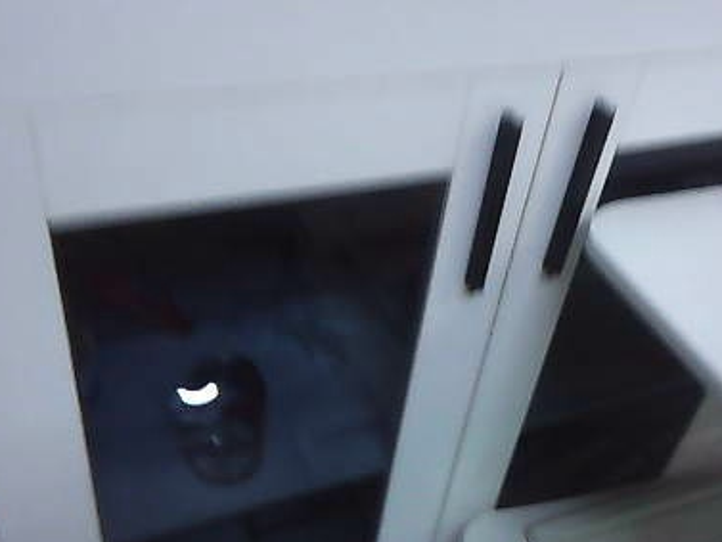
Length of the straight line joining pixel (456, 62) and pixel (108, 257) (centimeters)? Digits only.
25.3
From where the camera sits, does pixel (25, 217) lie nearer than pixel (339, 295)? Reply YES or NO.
YES
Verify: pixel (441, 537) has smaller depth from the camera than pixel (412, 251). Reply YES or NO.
NO
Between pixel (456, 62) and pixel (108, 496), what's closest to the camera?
pixel (456, 62)
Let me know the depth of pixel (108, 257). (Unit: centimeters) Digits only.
57.2
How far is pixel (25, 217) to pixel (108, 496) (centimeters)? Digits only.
31.3
